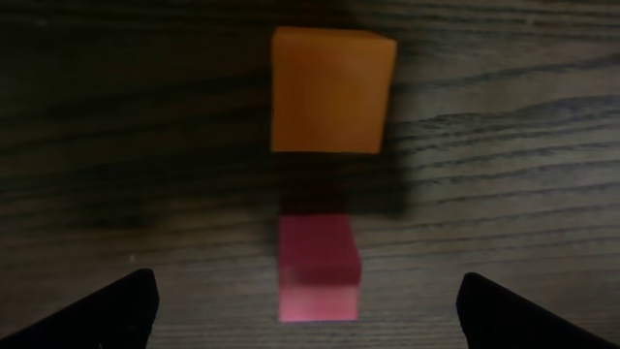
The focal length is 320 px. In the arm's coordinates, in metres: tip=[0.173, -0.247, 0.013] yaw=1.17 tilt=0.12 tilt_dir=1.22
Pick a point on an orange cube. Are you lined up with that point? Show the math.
Orange cube: pixel (331, 89)
Going straight down, the gripper lands at: (303, 291)
Gap right in the picture ≈ 0.007 m
Gap up in the picture ≈ 0.061 m
Picture right, in the arm's axes = (cos(yaw), sin(yaw)) = (cos(1.17), sin(1.17)) = (0.390, 0.921)
Picture up, in the arm's axes = (-sin(yaw), cos(yaw)) = (-0.921, 0.390)
Move = gap right × picture right + gap up × picture up = 0.007 × (0.390, 0.921) + 0.061 × (-0.921, 0.390) = (-0.053, 0.030) m
Goal = tip + move = (0.173, -0.247) + (-0.053, 0.030) = (0.120, -0.217) m
Distance to move = √((-0.053)² + 0.030²) = 0.061 m
Lined up (within 0.02 m)? 0.061 ≥ 0.02, so no
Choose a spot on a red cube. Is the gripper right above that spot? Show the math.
Red cube: pixel (319, 279)
Going straight down, the gripper lands at: (303, 291)
Gap right in the picture ≈ 0.005 m
Gap up in the picture ≈ 0.006 m
Picture right, in the arm's axes = (cos(yaw), sin(yaw)) = (cos(1.17), sin(1.17)) = (0.390, 0.921)
Picture up, in the arm's axes = (-sin(yaw), cos(yaw)) = (-0.921, 0.390)
Move = gap right × picture right + gap up × picture up = 0.005 × (0.390, 0.921) + 0.006 × (-0.921, 0.390) = (-0.004, 0.007) m
Goal = tip + move = (0.173, -0.247) + (-0.004, 0.007) = (0.169, -0.240) m
Distance to move = √((-0.004)² + 0.007²) = 0.008 m
Lined up (within 0.02 m)? 0.008 < 0.02, so yes
